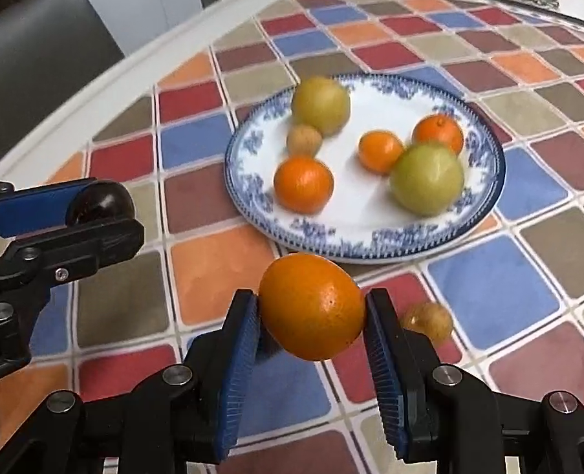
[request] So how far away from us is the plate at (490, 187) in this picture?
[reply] It's 0.254 m away.
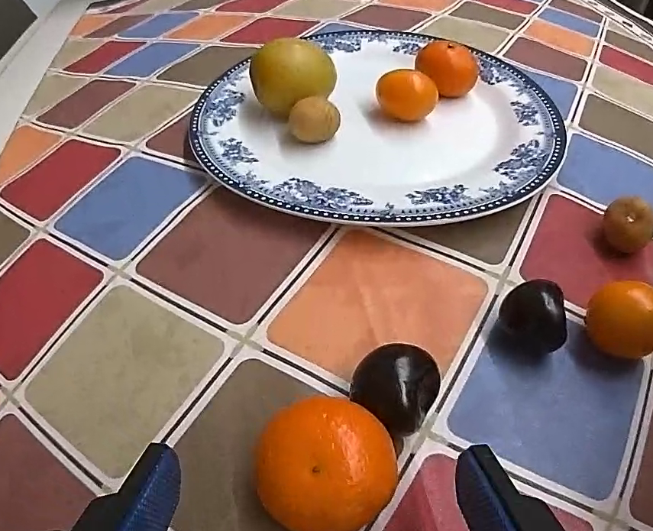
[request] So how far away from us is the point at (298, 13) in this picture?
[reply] It's 0.415 m away.
